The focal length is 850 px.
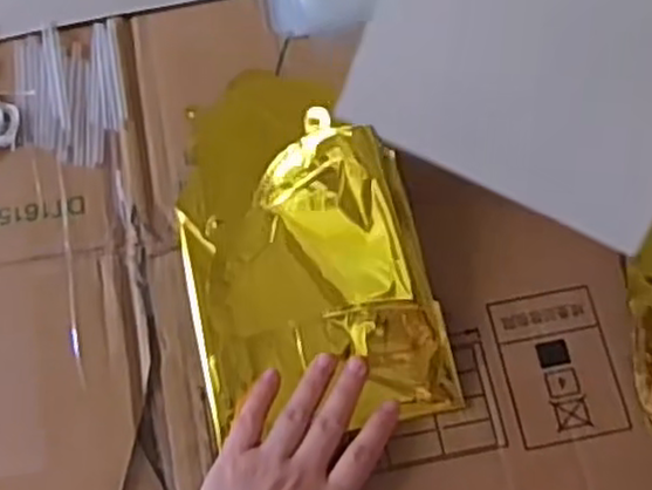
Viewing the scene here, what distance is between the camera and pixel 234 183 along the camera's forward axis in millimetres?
549

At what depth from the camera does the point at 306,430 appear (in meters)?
0.489

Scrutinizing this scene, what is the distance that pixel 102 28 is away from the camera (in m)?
0.598

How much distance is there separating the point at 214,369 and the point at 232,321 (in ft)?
0.103

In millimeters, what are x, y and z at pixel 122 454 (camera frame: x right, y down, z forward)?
(-120, 123, 498)

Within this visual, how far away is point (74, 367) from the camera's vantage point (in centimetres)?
51.5

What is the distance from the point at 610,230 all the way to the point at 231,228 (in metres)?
0.228

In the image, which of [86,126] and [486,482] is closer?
[486,482]

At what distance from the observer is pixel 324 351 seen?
0.519m

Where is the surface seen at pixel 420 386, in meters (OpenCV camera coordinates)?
(0.057, 0.085, 0.511)

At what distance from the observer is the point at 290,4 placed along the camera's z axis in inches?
23.54

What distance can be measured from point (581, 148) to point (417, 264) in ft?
0.391

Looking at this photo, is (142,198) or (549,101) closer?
(549,101)

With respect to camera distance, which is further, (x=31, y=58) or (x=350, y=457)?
(x=31, y=58)

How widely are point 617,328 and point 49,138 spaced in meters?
0.389

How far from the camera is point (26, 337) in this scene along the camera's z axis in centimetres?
52.4

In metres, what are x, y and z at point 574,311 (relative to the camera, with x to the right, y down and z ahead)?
(0.156, 0.041, 0.532)

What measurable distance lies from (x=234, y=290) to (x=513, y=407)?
0.184m

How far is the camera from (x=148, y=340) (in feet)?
1.714

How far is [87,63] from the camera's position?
58.9cm

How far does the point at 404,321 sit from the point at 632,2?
22.0 centimetres
